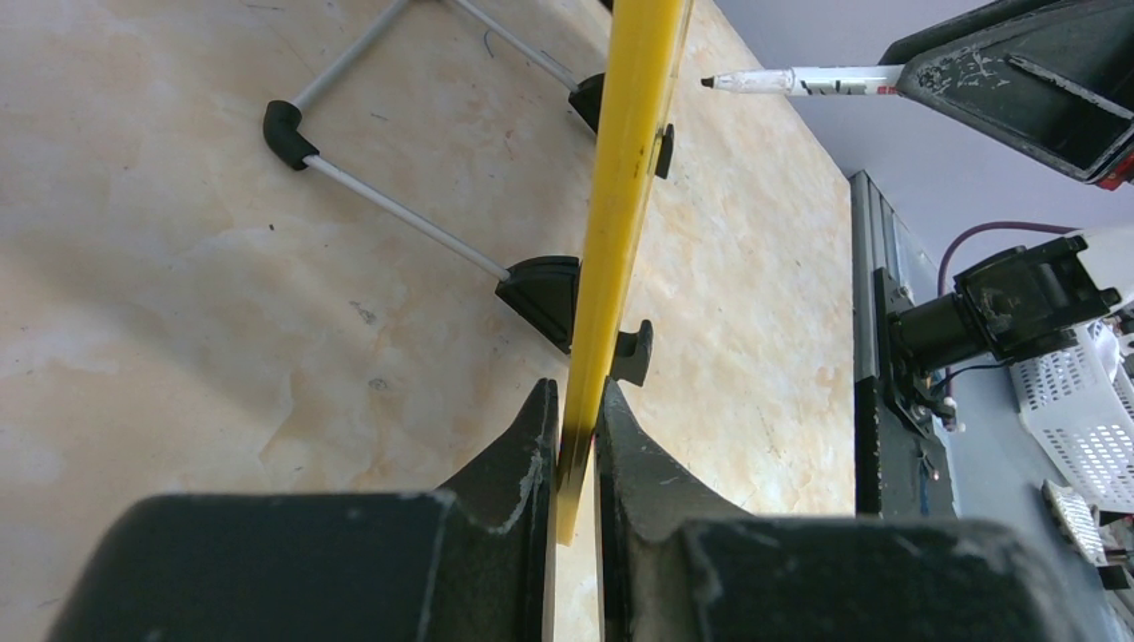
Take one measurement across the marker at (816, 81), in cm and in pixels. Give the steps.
True span ≈ 7.1 cm
Endpoints: (701, 83), (897, 80)
Span in pixels = sqrt((897 - 701)^2 + (83 - 80)^2) = 196 px
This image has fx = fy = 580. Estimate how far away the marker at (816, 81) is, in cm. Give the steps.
Depth = focal length * true span / span in pixels = 580 * 7.1 / 196 = 21.0 cm
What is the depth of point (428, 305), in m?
0.215
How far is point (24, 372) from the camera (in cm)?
13.3
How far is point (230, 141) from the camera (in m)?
0.188
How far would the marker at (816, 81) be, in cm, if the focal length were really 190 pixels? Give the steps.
Depth = focal length * true span / span in pixels = 190 * 7.1 / 196 = 6.9 cm
